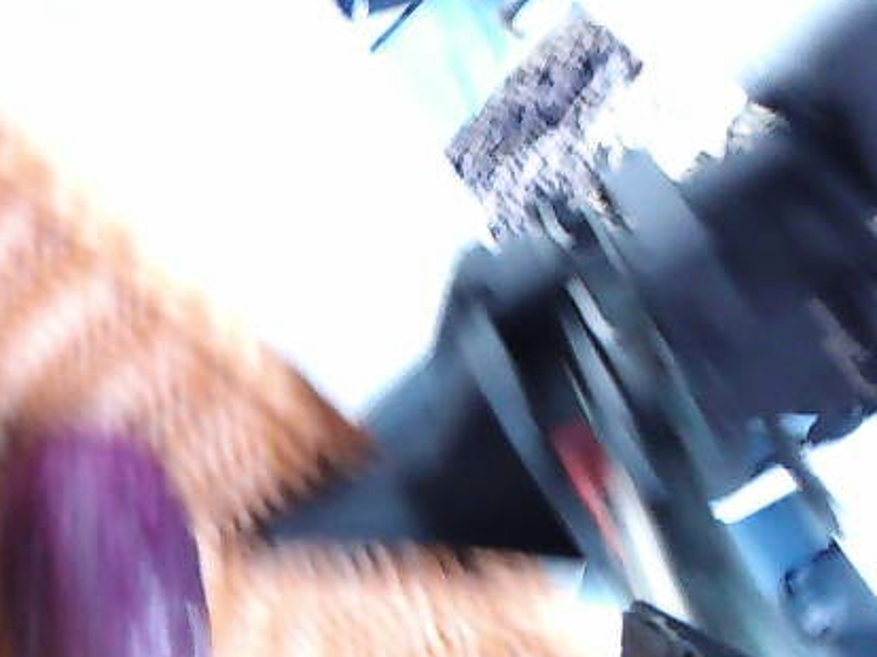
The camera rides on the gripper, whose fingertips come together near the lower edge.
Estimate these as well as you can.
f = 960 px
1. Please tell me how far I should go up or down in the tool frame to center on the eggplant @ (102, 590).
3.1 centimeters down
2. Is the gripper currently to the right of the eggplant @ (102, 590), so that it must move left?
yes
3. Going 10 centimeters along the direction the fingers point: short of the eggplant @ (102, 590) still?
no
